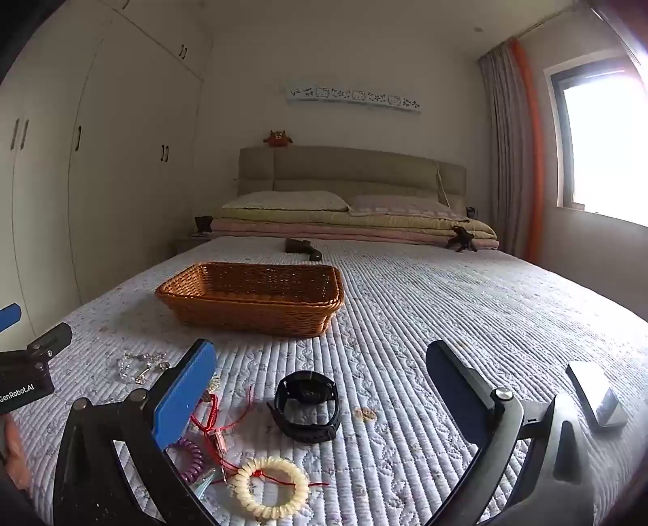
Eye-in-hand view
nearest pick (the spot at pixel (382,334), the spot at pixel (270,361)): The spot at pixel (270,361)
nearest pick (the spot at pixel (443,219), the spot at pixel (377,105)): The spot at pixel (443,219)
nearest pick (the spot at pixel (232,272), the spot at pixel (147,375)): The spot at pixel (147,375)
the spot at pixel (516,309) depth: 449 mm
